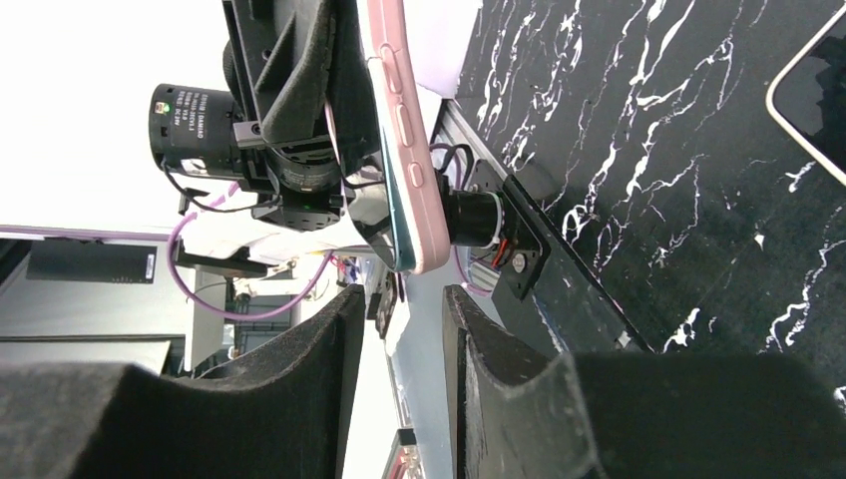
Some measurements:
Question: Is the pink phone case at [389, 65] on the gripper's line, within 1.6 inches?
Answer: Nope.

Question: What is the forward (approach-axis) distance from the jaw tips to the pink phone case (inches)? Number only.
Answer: 0.9

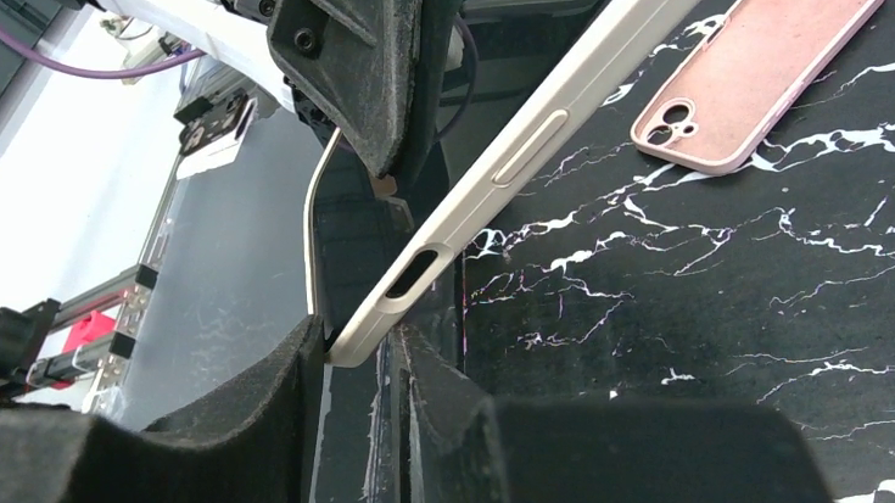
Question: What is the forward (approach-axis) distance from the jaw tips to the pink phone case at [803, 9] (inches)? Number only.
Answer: 10.0

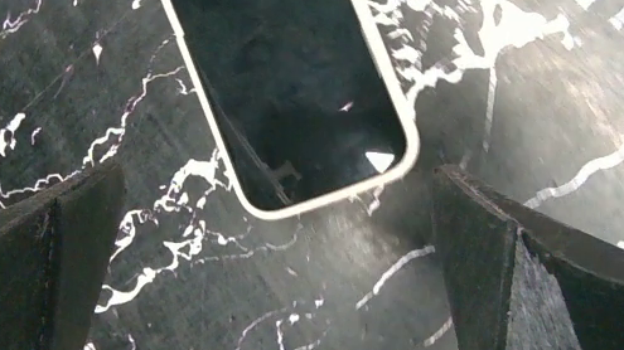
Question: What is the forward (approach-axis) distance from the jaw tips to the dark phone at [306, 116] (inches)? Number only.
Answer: 2.0

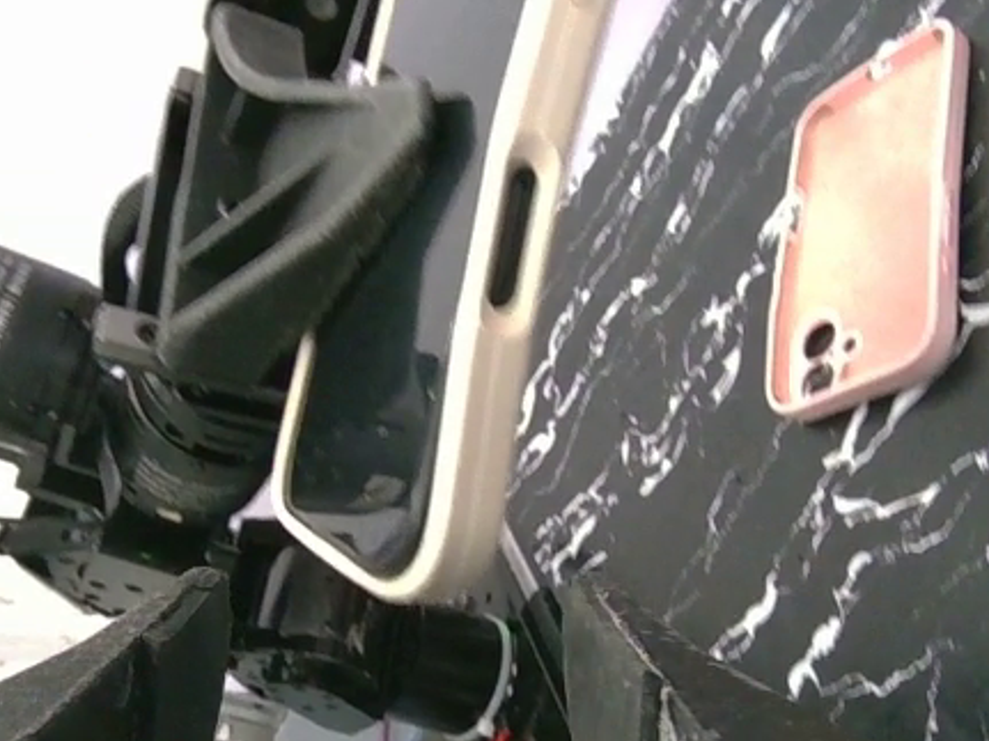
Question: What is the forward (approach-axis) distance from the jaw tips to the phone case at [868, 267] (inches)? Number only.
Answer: 8.3

